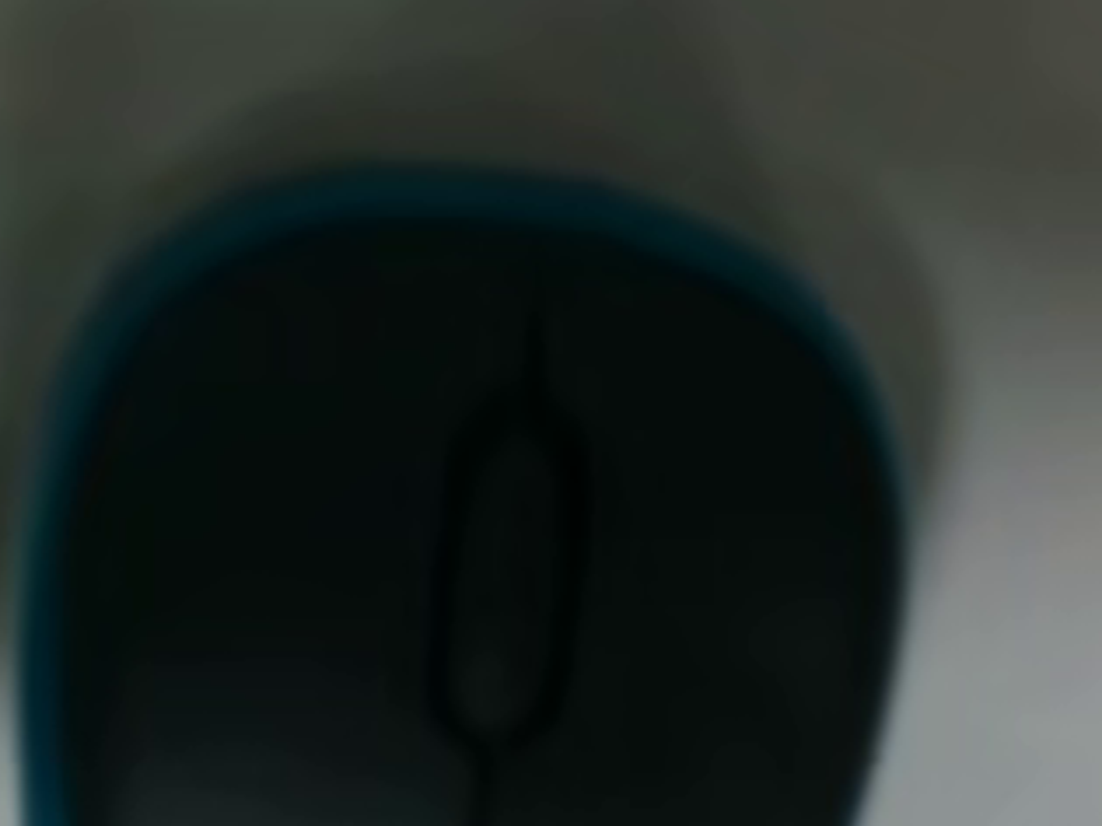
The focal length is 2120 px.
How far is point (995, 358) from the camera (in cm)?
14.9
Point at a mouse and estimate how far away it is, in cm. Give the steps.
Position in the image: (467, 547)
Edge pixels: (22, 773), (857, 804)
Size in the image = sqrt((857 - 22)**2 + (804 - 773)**2) = 836 px
Physical size ~ 5.4 cm
Depth = focal length * physical size / size in the image = 2120 * 5.4 / 836 = 13.7 cm
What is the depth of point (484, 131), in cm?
13.8
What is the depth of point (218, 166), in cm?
13.8
